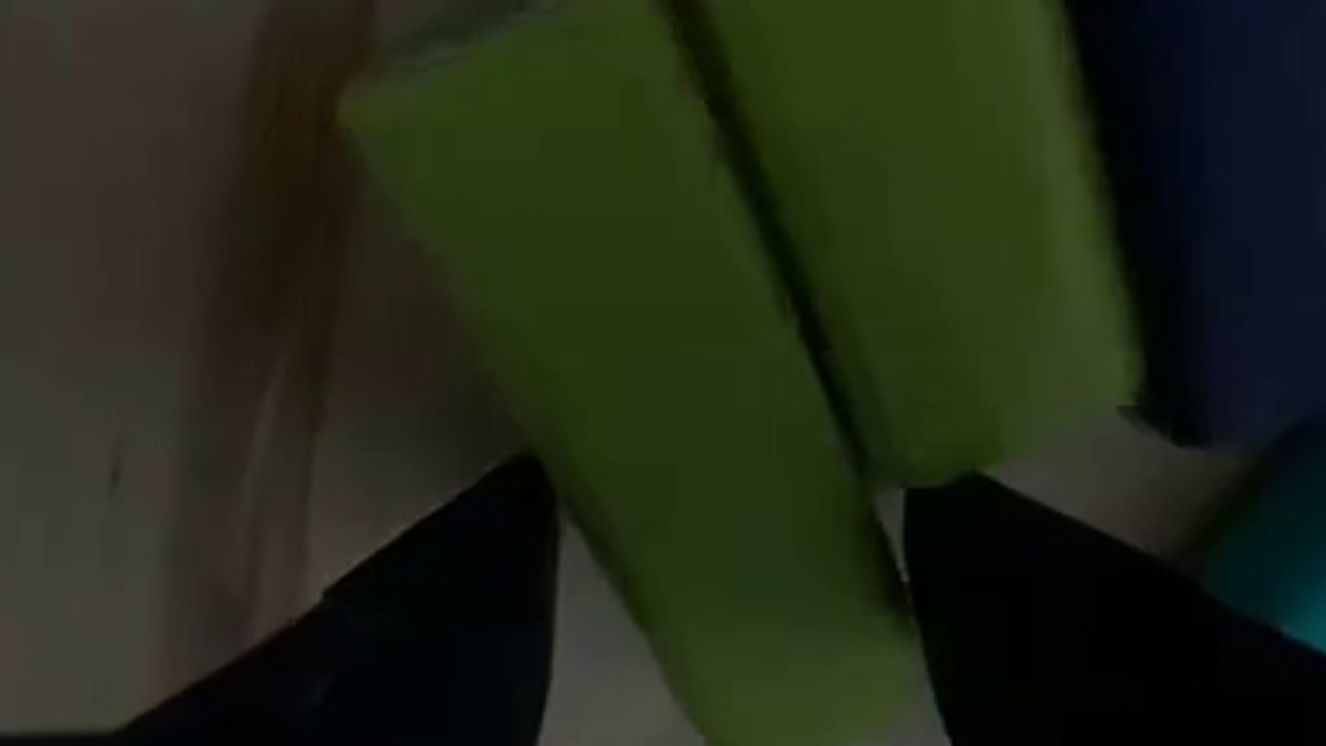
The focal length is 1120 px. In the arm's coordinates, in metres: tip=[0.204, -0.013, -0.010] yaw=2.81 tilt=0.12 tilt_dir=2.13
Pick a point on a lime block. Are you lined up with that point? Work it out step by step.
Lime block: at (657, 345)
Going straight down, the gripper lands at: (740, 504)
Error right in the picture ≈ -0.010 m
Error up in the picture ≈ 0.024 m
Picture right, in the arm's axes = (cos(yaw), sin(yaw)) = (cos(2.81), sin(2.81)) = (-0.946, 0.326)
Picture up, in the arm's axes = (-sin(yaw), cos(yaw)) = (-0.326, -0.946)
Move = error right × picture right + error up × picture up = -0.010 × (-0.946, 0.326) + 0.024 × (-0.326, -0.946) = (0.002, -0.026) m
Target = tip + move = (0.204, -0.013) + (0.002, -0.026) = (0.206, -0.039) m
Length of the move = √(0.002² + (-0.026)²) = 0.026 m
Lined up (within 0.02 m)? 0.026 ≥ 0.02, so no
